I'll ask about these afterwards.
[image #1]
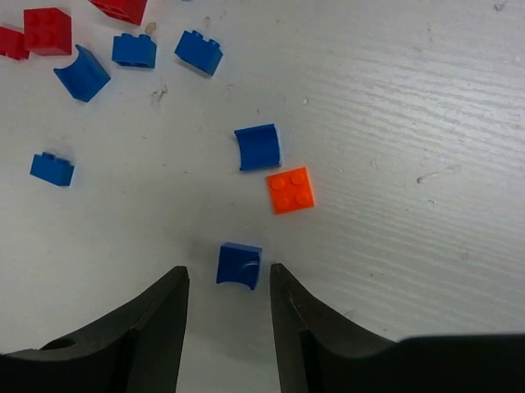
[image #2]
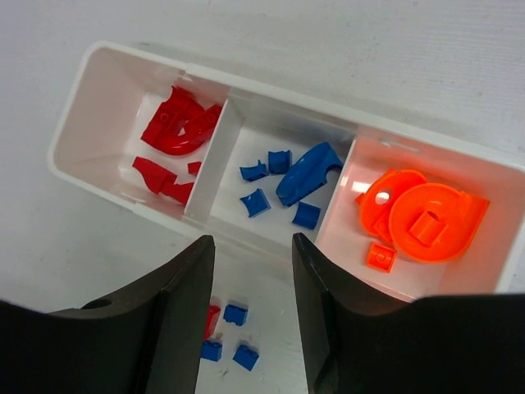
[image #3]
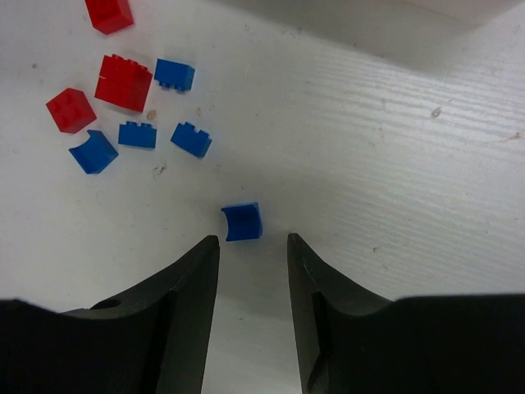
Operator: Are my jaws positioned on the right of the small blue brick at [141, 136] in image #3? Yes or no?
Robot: Yes
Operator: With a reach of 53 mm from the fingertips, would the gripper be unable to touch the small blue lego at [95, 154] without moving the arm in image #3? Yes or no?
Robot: Yes
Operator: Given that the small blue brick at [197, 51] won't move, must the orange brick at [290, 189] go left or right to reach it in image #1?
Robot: Left
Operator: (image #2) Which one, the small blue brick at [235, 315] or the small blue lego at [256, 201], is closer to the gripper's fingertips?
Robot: The small blue lego
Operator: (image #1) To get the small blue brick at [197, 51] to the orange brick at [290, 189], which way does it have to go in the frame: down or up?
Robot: Down
